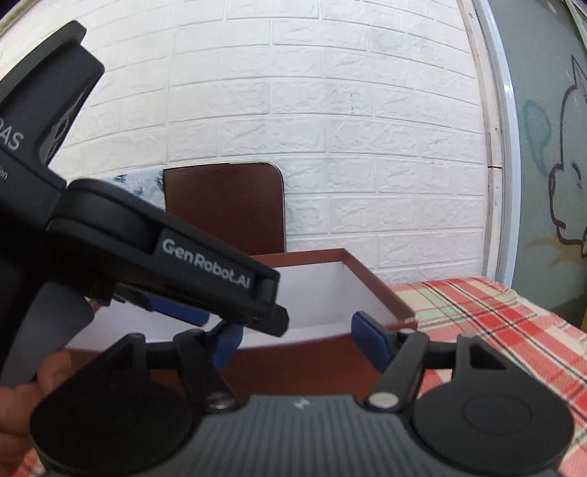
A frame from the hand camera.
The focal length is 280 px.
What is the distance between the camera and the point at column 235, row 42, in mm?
447

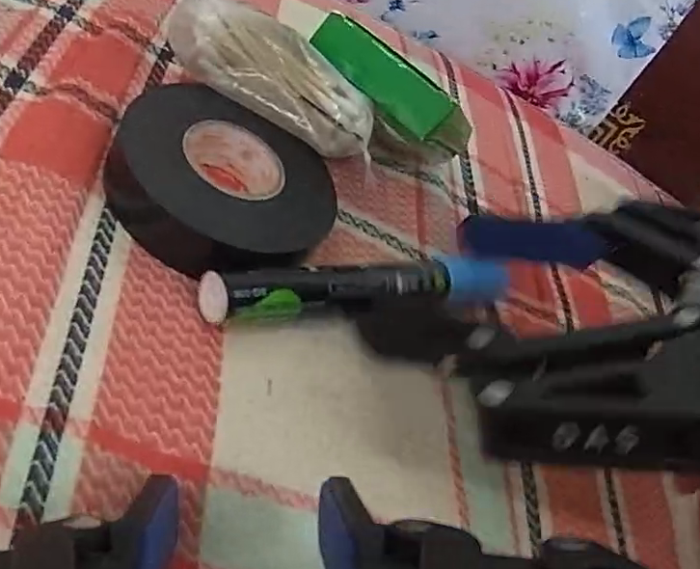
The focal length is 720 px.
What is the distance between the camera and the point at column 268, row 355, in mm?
208

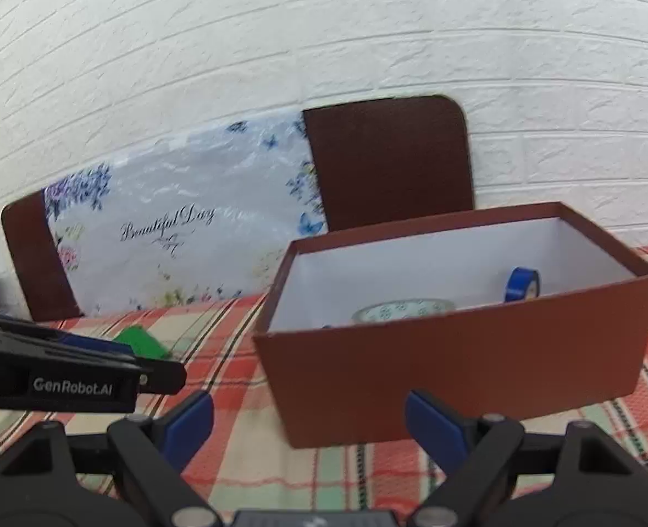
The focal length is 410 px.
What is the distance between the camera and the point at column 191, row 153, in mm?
554

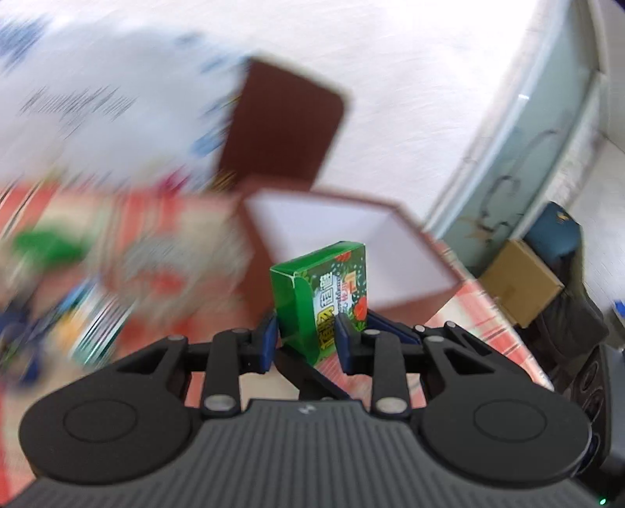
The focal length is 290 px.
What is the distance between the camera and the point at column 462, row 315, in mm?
517

